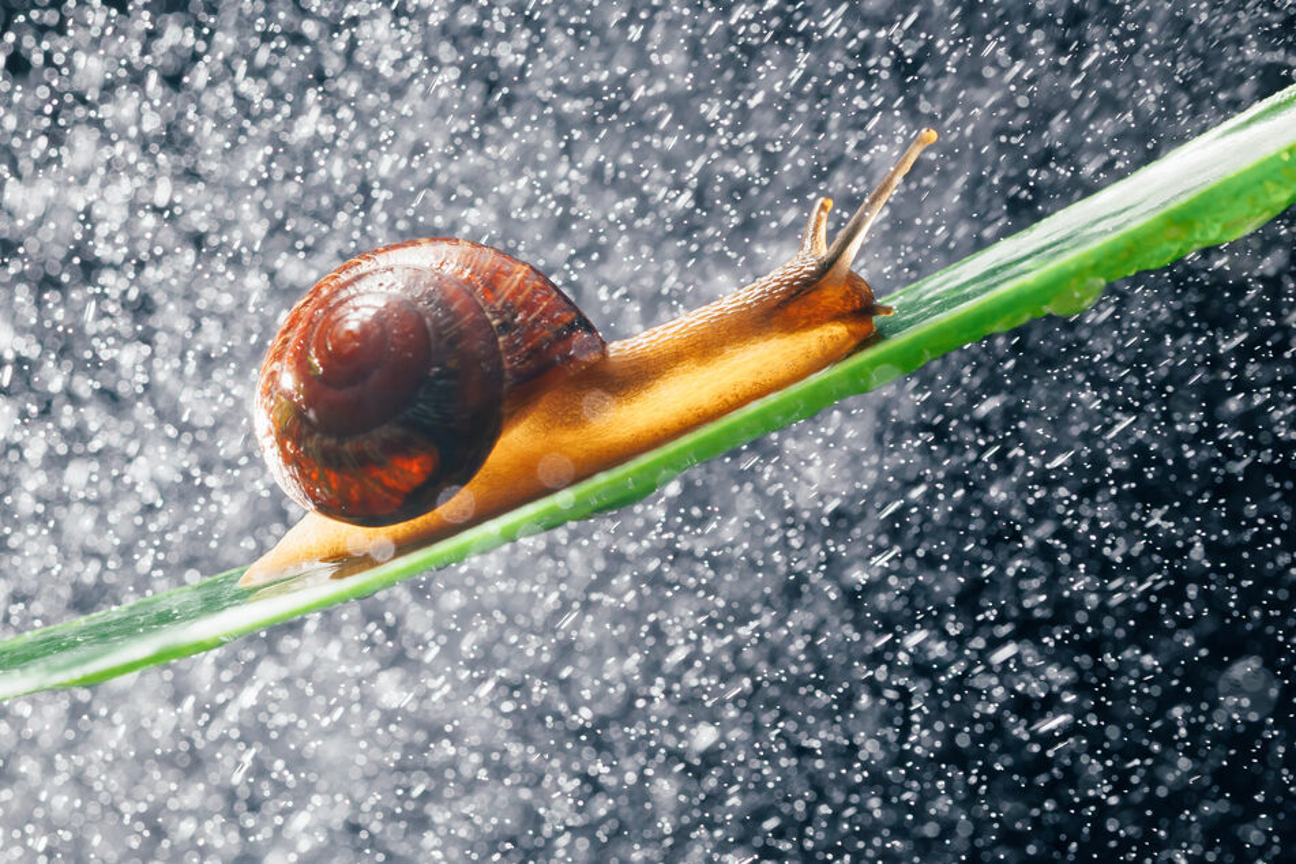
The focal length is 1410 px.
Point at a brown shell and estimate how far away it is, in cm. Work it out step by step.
Position in the image: (406, 375)
Endpoints: (273, 470), (545, 277)
Apparent size = √((545 - 273)² + (470 - 277)²) = 334 px
True size ≈ 2.0 cm
Distance from the camera = focal length · true size / apparent size = 1410 · 2.0 / 334 = 8.4 cm
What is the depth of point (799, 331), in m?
0.091
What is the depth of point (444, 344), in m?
0.084
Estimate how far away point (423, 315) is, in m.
0.084
